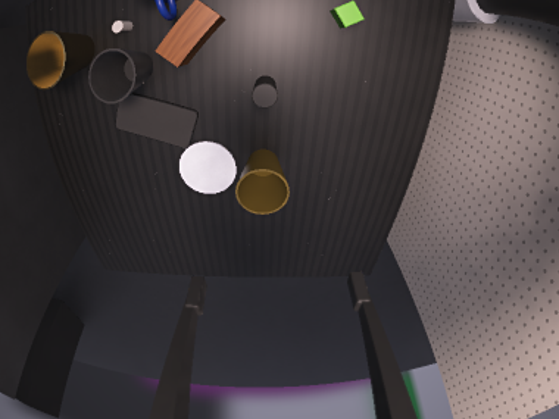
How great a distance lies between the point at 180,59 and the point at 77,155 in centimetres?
30.0

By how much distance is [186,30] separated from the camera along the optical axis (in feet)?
0.830

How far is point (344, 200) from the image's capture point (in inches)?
19.12

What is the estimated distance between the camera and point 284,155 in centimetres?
42.4

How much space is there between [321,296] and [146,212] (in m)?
1.593

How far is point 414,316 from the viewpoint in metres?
2.195

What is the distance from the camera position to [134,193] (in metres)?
0.449

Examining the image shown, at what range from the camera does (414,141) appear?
41.0cm

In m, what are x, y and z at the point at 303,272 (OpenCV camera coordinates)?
(0.060, 0.156, 0.612)

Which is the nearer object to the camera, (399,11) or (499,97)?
(399,11)

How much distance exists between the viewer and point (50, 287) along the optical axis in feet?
1.609

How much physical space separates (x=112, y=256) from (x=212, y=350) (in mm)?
2356

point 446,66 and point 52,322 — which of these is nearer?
point 446,66

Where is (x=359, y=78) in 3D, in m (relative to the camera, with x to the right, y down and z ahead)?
(0.122, -0.205, 0.346)

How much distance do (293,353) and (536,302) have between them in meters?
2.737

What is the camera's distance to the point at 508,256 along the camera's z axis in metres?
0.299

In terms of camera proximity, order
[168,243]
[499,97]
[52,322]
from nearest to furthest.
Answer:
[499,97] → [168,243] → [52,322]
